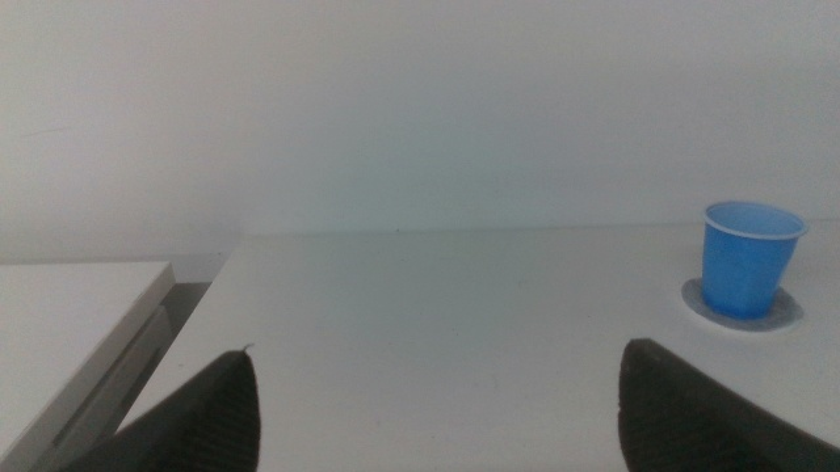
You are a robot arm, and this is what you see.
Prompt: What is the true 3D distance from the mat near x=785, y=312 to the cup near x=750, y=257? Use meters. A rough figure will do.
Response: Close to 0.07 meters.

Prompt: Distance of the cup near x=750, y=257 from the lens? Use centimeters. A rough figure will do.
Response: About 44 centimeters from the camera.

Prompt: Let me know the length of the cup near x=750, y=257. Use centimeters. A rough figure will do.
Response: close to 10 centimeters

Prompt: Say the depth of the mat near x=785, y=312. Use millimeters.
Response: Somewhere near 472 millimeters.

